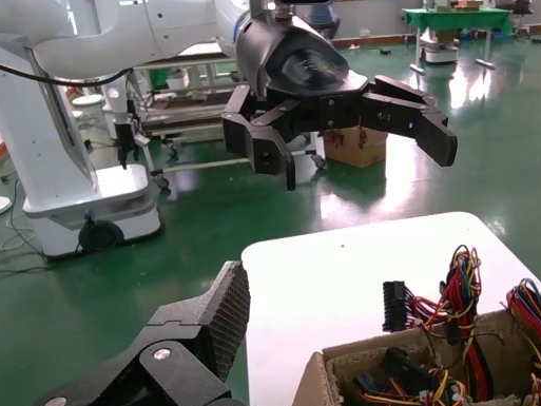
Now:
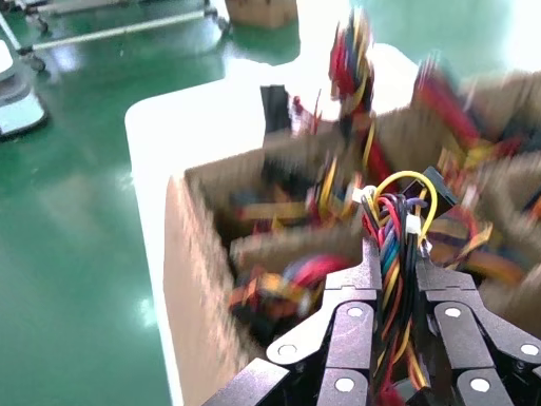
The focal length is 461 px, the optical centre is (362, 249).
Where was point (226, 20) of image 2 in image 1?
[322, 158]
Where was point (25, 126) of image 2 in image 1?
[143, 234]
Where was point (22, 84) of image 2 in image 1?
[150, 201]
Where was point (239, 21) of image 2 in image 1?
[333, 159]
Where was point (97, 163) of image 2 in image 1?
[189, 272]
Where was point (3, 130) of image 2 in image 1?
[125, 237]
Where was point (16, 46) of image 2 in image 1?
[151, 169]
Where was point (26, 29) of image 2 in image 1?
[160, 153]
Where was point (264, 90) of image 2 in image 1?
[387, 284]
